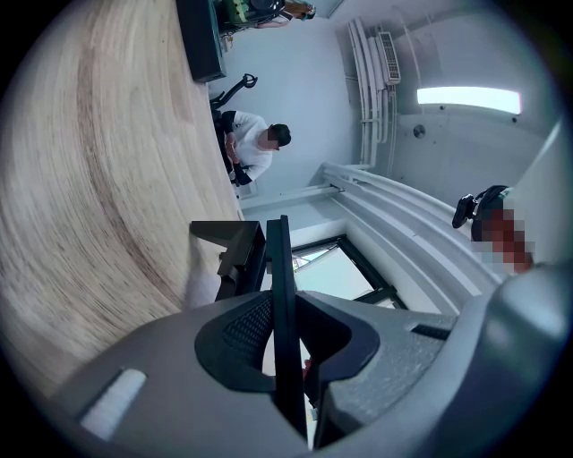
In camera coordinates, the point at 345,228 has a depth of 6 ft.
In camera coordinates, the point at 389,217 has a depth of 4 ft.
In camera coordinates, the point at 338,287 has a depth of 4 ft.
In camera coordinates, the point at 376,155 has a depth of 6 ft.
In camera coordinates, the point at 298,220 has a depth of 6 ft.
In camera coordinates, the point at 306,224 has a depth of 5 ft.
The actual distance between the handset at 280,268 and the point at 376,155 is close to 9 ft.
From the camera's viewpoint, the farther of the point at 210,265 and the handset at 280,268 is the point at 210,265.
